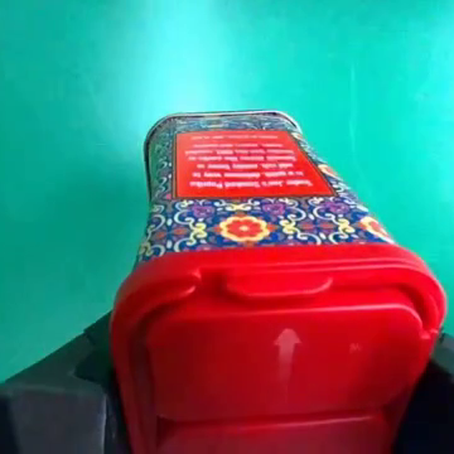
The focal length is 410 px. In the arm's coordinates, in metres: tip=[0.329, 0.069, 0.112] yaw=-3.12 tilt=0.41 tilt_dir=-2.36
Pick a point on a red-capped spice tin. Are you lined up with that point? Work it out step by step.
Red-capped spice tin: pixel (247, 215)
Where the gripper would land: (168, 247)
Error right in the picture ≈ -0.016 m, after correcting for the viewing angle (in raw pixels, the point is right of the landing spot)
Error up in the picture ≈ 0.024 m
Picture right, in the arm's axes = (cos(yaw), sin(yaw)) = (cos(-3.12), sin(-3.12)) = (-1.000, -0.022)
Picture up, in the arm's axes = (-sin(yaw), cos(yaw)) = (0.022, -1.000)
Move = error right · picture right + error up · picture up = -0.016 · (-1.000, -0.022) + 0.024 · (0.022, -1.000) = (0.017, -0.024) m
New position = tip + move = (0.329, 0.069) + (0.017, -0.024) = (0.346, 0.045) m
Distance to move = √(0.017² + (-0.024)²) = 0.029 m
Lined up (within 0.02 m)? 0.029 ≥ 0.02, so no
